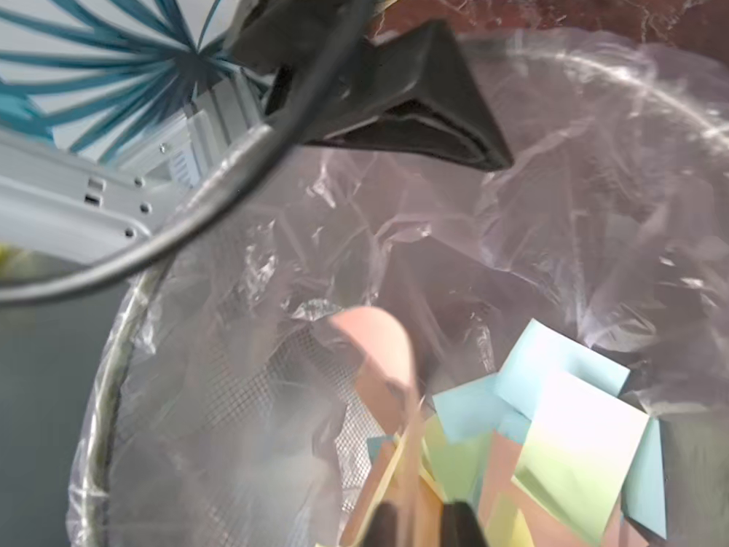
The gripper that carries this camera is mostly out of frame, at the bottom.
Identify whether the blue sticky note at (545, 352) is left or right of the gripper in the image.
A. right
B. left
A.
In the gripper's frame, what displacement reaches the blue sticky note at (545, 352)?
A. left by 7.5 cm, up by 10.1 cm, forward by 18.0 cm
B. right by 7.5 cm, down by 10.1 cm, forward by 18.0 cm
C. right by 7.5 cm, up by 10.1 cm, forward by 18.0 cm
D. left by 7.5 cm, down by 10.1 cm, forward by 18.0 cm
B.
